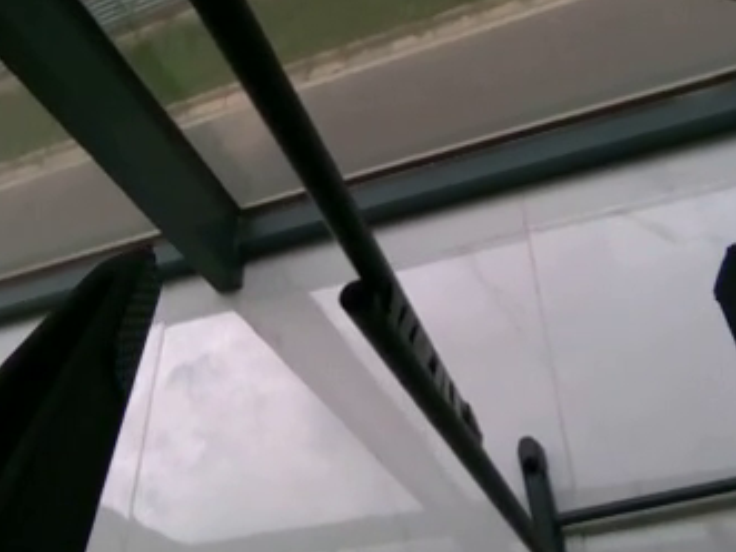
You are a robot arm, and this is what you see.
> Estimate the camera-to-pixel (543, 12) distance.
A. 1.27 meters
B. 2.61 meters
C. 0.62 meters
A
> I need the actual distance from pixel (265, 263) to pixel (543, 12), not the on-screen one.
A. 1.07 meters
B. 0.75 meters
B
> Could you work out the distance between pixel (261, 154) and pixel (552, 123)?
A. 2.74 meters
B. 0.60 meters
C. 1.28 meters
B
